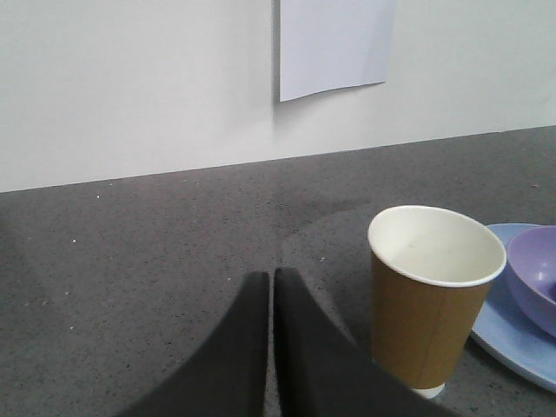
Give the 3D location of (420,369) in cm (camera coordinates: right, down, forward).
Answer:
(10.8, 12.8, 31.2)

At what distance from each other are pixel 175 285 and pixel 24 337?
0.460 ft

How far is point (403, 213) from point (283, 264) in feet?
0.581

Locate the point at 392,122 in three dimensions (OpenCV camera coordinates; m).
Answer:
(0.207, -0.118, 0.735)

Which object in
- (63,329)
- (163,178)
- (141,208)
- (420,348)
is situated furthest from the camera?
(163,178)

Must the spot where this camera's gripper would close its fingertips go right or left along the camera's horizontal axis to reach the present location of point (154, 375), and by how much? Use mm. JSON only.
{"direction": "left", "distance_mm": 95}

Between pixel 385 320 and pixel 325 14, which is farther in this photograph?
pixel 325 14

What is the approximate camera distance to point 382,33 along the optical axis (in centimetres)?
65.0

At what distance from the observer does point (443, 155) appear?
71.4 cm

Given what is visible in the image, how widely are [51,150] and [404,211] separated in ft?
1.676

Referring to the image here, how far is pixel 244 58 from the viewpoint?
2.043ft

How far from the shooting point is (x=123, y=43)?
0.574 meters

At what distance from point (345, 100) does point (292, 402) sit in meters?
0.656

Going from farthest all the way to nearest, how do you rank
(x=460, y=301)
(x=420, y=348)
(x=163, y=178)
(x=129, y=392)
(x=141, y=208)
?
(x=163, y=178), (x=141, y=208), (x=129, y=392), (x=420, y=348), (x=460, y=301)

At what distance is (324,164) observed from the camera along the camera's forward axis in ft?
2.272

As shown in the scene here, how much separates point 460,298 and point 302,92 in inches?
16.72

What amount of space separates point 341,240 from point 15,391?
0.349 metres

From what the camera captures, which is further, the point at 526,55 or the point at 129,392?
the point at 526,55

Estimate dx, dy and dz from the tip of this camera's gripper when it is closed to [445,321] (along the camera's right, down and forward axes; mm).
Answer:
(112, 54, 160)

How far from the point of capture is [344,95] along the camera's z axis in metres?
0.688

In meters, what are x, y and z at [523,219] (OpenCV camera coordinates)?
(0.318, 0.035, 0.548)

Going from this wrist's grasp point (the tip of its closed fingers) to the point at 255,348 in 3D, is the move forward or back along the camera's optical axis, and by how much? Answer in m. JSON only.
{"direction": "back", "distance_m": 0.041}

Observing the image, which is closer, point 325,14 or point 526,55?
point 325,14

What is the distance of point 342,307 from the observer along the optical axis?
0.418 m

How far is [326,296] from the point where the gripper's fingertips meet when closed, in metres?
0.325

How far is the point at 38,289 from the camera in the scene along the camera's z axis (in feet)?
1.469

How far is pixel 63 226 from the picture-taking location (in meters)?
0.549
